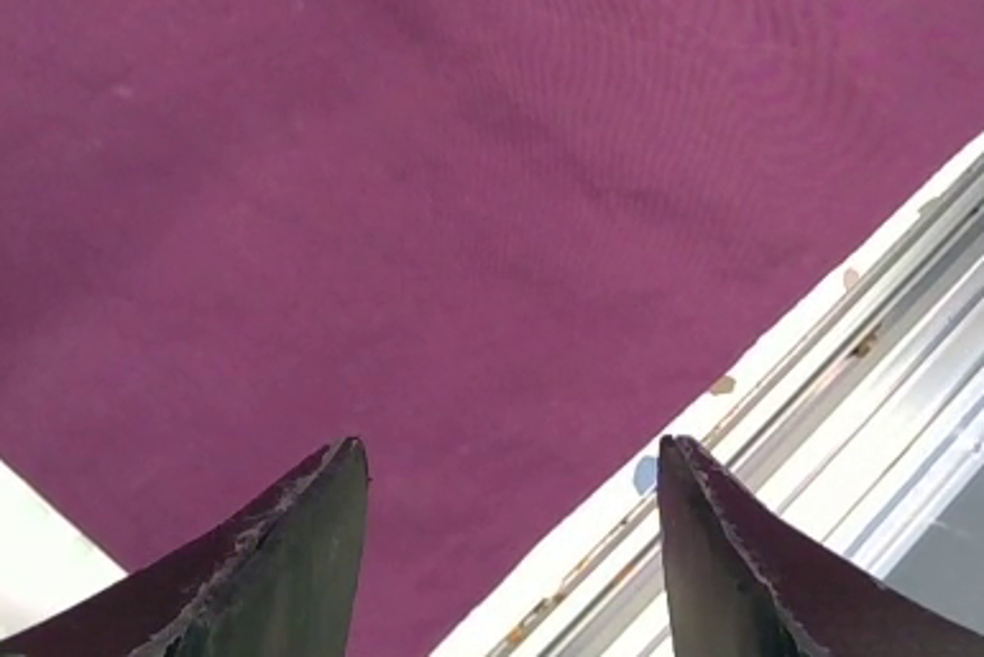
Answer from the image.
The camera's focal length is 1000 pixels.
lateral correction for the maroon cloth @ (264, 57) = left
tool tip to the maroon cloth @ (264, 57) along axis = 13.5 cm
